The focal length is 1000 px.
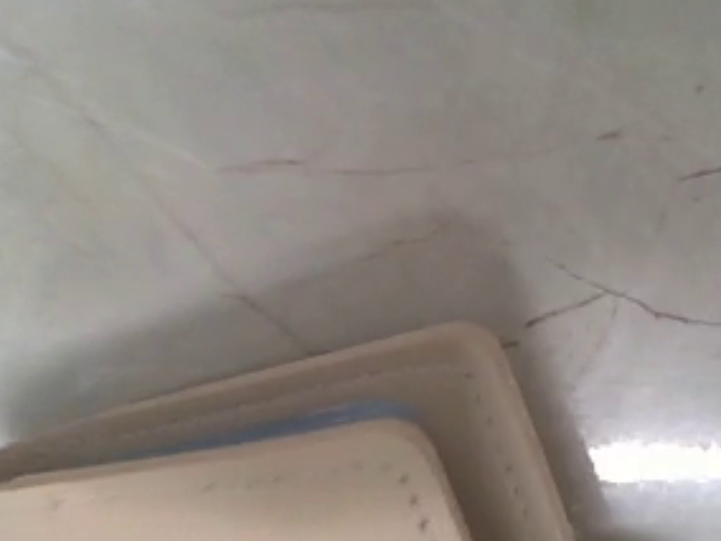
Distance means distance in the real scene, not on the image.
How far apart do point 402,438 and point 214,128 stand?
1.72 inches

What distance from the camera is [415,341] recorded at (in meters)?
0.12

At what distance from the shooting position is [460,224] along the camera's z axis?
0.11 meters

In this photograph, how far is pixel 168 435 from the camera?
131 millimetres

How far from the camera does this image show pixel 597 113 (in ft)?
0.34

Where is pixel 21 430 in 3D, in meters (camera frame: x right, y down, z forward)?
(-0.048, 0.023, 0.143)

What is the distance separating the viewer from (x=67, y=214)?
0.422 ft

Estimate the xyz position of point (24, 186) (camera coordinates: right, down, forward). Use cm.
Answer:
(-4.2, -1.0, 12.9)

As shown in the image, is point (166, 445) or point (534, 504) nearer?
point (534, 504)

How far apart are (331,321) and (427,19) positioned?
0.122ft

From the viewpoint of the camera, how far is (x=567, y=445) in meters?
0.12

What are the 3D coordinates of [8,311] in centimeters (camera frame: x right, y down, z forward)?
(-4.7, 0.6, 13.7)

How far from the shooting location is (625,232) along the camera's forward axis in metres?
0.11

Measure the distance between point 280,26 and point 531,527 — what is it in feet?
0.20

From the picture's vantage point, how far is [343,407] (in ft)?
0.38

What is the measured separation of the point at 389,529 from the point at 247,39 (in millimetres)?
56

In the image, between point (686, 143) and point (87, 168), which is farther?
point (87, 168)

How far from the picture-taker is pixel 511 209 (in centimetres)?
11.0

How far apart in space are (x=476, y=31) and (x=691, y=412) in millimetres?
49
